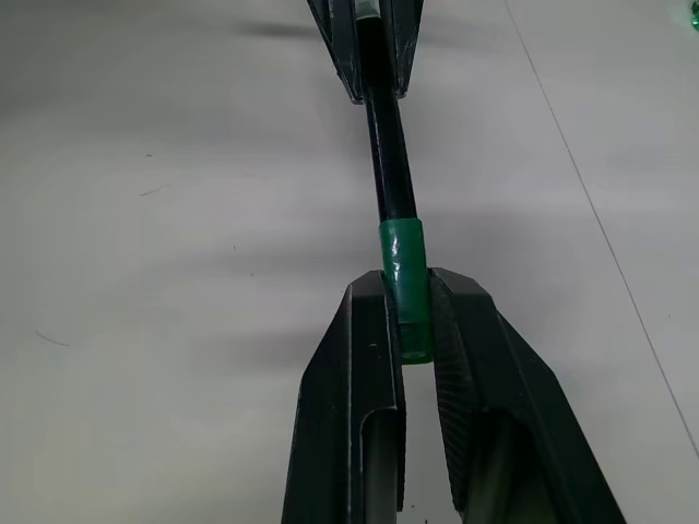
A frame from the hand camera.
How far away from the viewer does the small green cap near (x=402, y=278) sit?
(A) 50 mm (B) 95 mm (C) 182 mm (D) 346 mm
(B) 95 mm
What is the distance between the camera and the spot at (x=481, y=373)?
(A) 63 mm (B) 34 mm (C) 10 mm (D) 18 mm
(A) 63 mm
Depth check: is the spot at (x=245, y=226) in front of the spot at (x=490, y=308) from the camera's point of view?
(A) Yes (B) No
(B) No
Would the spot at (x=200, y=373) be more than 340 mm from the camera in this shot?
(A) No (B) Yes
(A) No
Tell me the distance from the viewpoint to the spot at (x=359, y=75).
(A) 55 mm (B) 120 mm
(B) 120 mm
Judging from the image, how far is the small green cap near (x=402, y=278) from the spot at (x=490, y=308)?
(A) 25 mm (B) 50 mm
(A) 25 mm
I'd like the distance from the camera to the spot at (x=238, y=218).
(A) 98 mm (B) 199 mm
(B) 199 mm
